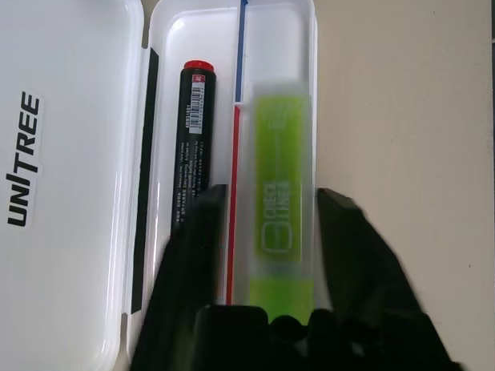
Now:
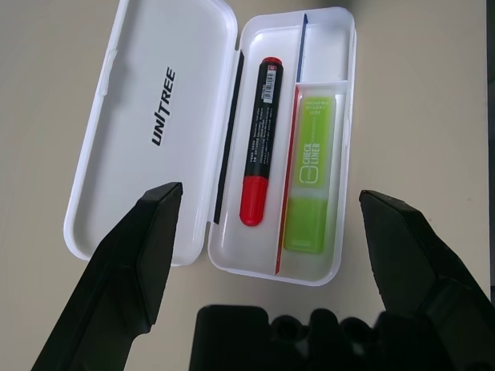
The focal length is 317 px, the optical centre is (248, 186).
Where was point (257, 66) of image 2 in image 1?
[179, 71]
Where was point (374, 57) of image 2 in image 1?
[344, 58]
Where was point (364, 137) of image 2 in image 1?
[334, 180]
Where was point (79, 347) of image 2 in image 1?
on the gripper
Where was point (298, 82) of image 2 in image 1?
[238, 98]
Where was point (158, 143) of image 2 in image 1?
[23, 222]
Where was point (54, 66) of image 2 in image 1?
out of view
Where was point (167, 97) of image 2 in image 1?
[29, 143]
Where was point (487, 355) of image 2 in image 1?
on the gripper
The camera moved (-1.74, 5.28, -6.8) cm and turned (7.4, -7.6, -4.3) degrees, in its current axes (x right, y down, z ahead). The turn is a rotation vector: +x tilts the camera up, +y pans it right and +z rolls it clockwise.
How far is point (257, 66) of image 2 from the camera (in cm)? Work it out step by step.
Same point in image 1: (179, 71)
Lens distortion: small
With the camera's turn undone = (179, 71) rotated by (-7.4, 7.6, 4.3) degrees = (231, 114)
Parallax in y = 114 - 66 = 48 px
Pixels from centre = 114 - 186 = -72 px
Depth = (focal length × move down - pixels from centre × move ahead) / parallax = (317 × 5.28 - (-72) × (-6.8)) / 48 = (1673.76 - 489.6) / 48 = 1184.16 / 48 = 24.7 cm
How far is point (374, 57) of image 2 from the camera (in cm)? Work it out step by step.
Same point in image 1: (344, 58)
Lens distortion: small
With the camera's turn undone = (344, 58) rotated by (-7.4, 7.6, 4.3) degrees = (395, 107)
Parallax in y = 107 - 57 = 50 px
Pixels from centre = 107 - 186 = -79 px
Depth = (focal length × move down - pixels from centre × move ahead) / parallax = (317 × 5.28 - (-79) × (-6.8)) / 50 = (1673.76 - 537.2) / 50 = 1136.56 / 50 = 22.7 cm
